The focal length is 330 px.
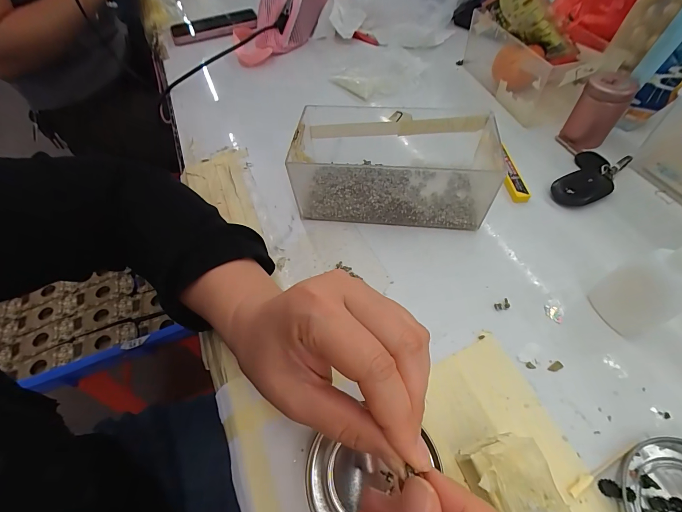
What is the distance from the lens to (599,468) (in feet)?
0.65

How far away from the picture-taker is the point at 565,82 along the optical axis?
1.168ft

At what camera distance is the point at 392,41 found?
52.7 cm

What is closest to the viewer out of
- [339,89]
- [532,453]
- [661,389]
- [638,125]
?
[532,453]

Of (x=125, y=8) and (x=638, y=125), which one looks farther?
(x=125, y=8)

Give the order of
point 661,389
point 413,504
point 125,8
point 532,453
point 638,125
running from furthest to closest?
point 125,8
point 638,125
point 661,389
point 532,453
point 413,504

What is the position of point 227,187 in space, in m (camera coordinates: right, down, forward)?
(-0.126, -0.076, 0.359)

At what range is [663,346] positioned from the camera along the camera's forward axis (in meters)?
0.24

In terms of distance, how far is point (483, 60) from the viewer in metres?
0.49

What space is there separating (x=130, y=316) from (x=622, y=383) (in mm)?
670

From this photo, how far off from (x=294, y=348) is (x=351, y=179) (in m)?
0.22

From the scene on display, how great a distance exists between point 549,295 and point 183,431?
0.41m

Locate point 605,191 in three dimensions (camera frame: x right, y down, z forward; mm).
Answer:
(259, -63, 318)

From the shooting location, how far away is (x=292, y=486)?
0.20m

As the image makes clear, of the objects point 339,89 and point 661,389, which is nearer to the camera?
point 661,389

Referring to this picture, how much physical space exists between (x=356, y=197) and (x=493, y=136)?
132 mm

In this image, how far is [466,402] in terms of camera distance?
22.3 cm

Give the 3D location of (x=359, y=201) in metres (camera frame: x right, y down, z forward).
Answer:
(0.018, -0.053, 0.316)

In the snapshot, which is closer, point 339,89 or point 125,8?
point 339,89

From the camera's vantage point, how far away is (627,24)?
0.35 m

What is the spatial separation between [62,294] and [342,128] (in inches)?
24.78

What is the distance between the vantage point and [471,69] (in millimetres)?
508

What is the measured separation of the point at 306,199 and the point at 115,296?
0.49 meters
